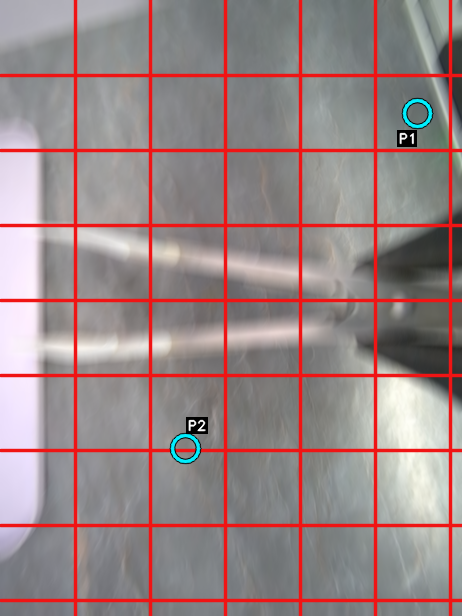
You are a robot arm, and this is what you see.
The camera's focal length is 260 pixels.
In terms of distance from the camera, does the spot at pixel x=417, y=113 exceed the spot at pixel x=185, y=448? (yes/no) Yes
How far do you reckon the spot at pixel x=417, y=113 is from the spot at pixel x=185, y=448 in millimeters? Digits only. 323
